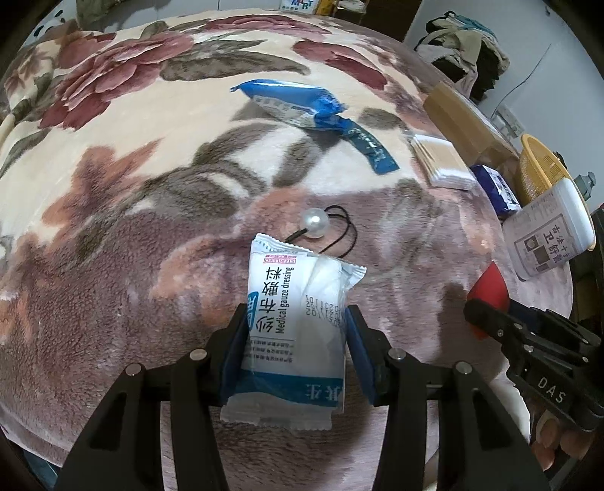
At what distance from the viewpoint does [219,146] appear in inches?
7.37

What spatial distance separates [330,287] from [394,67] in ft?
1.88

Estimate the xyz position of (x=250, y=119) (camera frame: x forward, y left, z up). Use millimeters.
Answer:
(207, 52, 136)

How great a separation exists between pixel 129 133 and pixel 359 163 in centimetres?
28.0

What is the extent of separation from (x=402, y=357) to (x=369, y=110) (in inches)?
12.07

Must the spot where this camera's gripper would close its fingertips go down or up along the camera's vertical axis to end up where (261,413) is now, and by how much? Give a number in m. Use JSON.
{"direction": "down", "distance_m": 0.033}

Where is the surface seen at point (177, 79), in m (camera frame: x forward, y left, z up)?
(0.272, 0.209, 0.292)

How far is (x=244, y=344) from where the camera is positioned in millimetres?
91

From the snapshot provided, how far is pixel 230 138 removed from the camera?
19.1cm

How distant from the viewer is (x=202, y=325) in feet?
0.47

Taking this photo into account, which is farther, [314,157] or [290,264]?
[314,157]

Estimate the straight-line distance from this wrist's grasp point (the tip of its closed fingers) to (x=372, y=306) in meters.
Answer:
0.07

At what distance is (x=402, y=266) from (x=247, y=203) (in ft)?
0.46

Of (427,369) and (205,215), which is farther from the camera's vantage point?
(205,215)

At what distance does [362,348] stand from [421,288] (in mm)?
127

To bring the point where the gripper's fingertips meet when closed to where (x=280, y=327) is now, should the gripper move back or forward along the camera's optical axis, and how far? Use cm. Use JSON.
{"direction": "back", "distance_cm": 3.7}

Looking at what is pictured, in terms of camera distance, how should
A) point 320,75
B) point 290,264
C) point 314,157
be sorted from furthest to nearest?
point 320,75
point 314,157
point 290,264

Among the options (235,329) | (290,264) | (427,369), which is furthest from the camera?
(290,264)

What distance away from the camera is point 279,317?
0.10m

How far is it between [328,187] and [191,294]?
144 millimetres

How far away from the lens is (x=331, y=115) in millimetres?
187

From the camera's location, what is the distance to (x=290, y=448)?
0.11 metres

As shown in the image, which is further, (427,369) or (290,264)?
(290,264)

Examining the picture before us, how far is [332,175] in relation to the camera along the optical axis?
0.684 ft

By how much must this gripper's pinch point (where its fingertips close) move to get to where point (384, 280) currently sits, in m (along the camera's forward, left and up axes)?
(0.051, -0.068, 0.012)

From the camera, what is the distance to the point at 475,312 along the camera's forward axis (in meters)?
0.12

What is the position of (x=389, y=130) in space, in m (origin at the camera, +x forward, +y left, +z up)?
(0.257, -0.114, 0.157)
